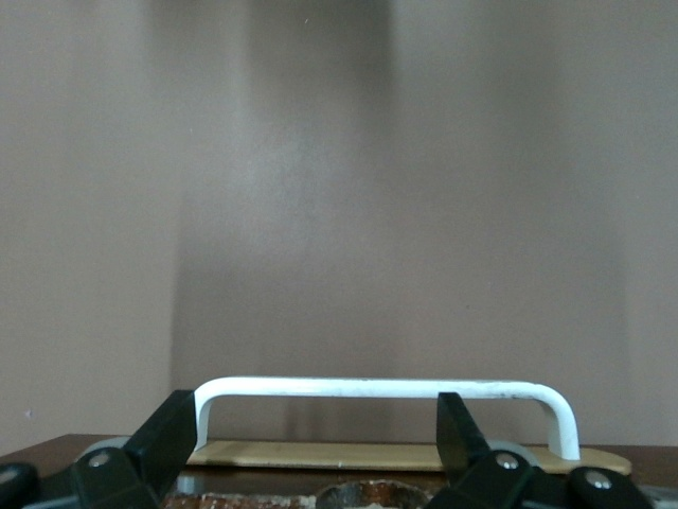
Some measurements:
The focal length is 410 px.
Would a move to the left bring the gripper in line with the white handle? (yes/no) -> No
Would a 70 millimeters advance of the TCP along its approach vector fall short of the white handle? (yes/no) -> No
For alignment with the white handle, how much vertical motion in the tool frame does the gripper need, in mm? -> down 27
